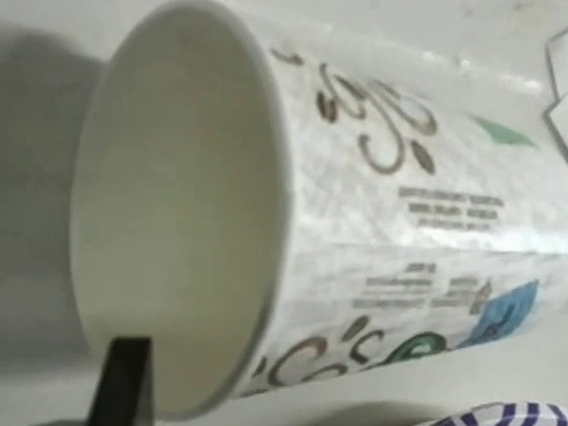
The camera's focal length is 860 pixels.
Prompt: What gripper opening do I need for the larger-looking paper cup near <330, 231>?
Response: 7.1 centimetres.

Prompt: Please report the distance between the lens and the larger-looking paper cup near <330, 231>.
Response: 15.3 centimetres.

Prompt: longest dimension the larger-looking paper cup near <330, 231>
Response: 11.4 centimetres.

